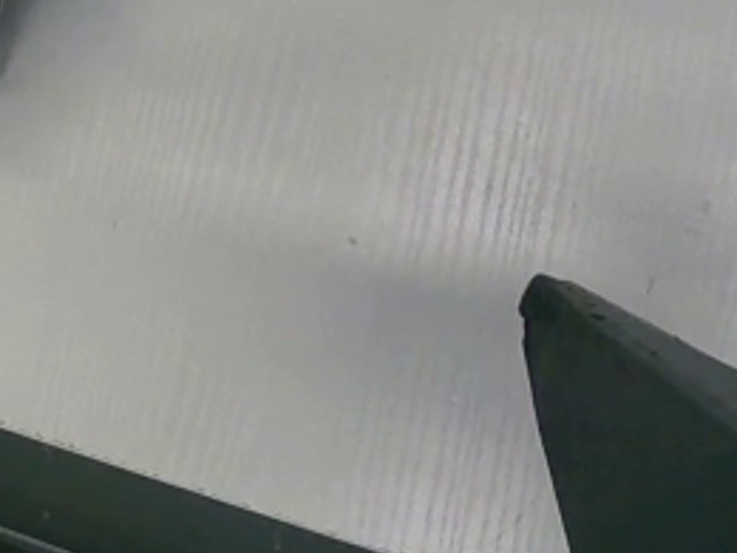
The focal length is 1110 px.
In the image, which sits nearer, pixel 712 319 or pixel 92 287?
pixel 712 319

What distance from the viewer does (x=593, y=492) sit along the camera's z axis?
12.9 cm

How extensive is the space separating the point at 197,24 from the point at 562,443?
215 mm

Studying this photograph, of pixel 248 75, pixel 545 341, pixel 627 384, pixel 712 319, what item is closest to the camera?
pixel 627 384

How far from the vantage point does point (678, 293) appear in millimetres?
296

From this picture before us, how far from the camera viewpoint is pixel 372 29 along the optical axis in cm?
30.8

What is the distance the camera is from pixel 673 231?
29.5 centimetres

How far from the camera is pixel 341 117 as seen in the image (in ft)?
1.021

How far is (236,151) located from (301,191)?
0.023 metres

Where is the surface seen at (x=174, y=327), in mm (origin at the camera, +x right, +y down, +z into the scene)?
(-58, 15, 326)

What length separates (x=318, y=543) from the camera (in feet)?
1.055

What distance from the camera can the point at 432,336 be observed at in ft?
1.018

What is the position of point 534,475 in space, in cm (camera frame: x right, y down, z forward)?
(4.2, 5.2, 30.7)

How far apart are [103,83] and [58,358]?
0.086 m

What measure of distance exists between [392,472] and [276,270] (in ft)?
0.211

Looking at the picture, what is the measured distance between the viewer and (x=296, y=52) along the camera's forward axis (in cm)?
31.3

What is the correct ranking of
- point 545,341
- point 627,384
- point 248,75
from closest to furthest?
point 627,384 → point 545,341 → point 248,75

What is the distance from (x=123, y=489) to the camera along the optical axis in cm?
33.4

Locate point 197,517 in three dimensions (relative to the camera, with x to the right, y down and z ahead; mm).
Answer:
(-51, 71, 329)

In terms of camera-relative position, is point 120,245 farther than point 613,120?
Yes

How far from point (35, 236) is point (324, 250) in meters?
0.093

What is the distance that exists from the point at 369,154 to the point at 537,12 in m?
0.059
